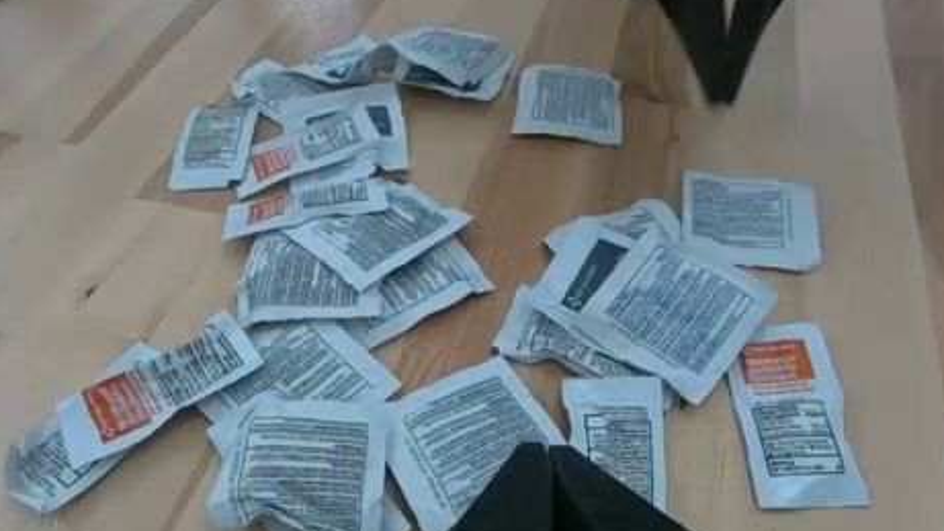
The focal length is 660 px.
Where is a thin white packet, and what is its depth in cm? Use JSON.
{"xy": [744, 212], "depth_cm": 25.6}
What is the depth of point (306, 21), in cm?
35.2
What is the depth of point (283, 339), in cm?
21.9
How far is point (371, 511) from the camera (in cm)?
18.5
